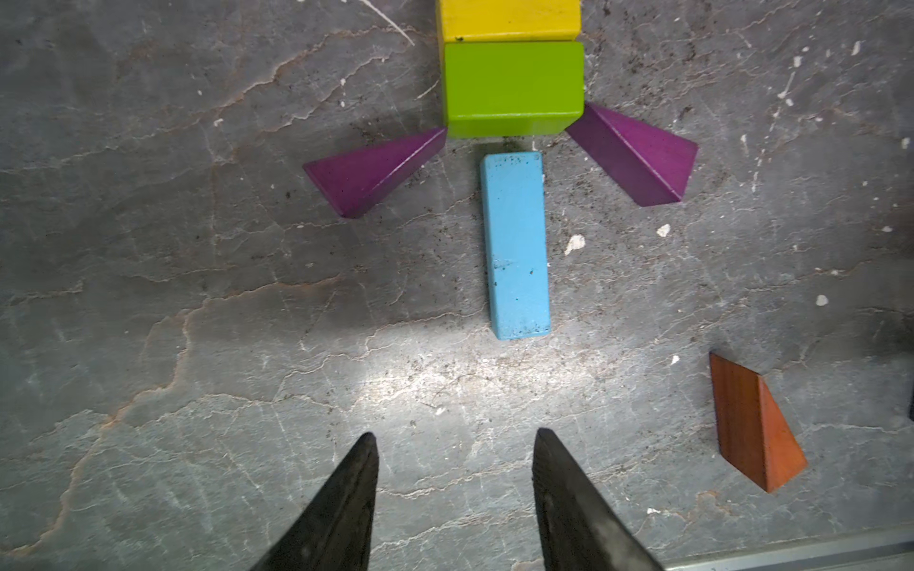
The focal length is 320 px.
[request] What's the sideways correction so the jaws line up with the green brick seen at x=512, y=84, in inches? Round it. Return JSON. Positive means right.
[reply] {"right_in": 1}
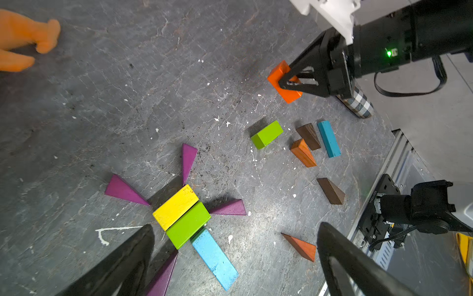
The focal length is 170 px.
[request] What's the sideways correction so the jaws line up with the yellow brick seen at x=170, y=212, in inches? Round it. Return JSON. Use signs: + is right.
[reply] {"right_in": -4}
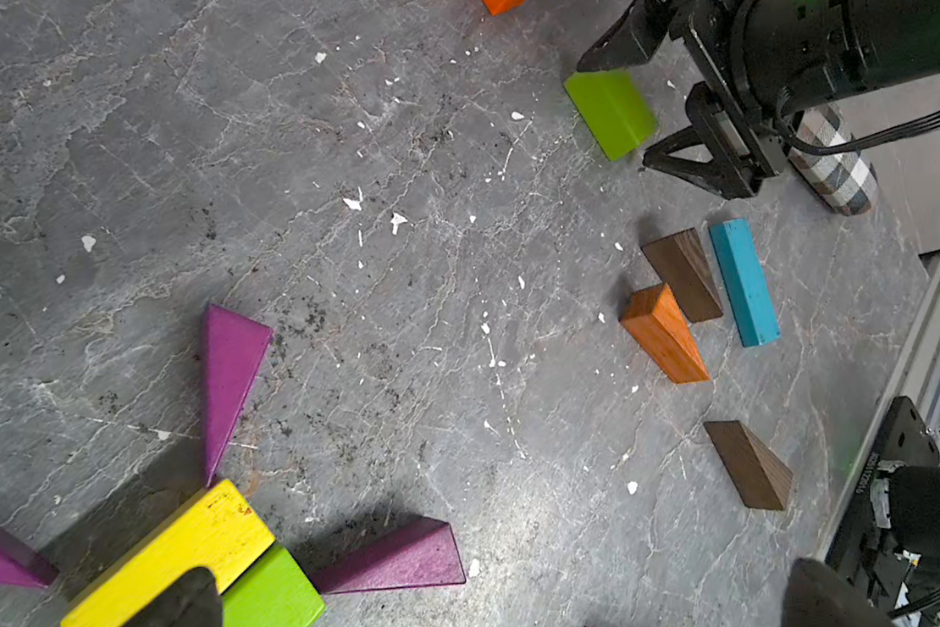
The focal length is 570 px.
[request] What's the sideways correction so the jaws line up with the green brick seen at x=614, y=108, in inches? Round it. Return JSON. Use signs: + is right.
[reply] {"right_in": 3}
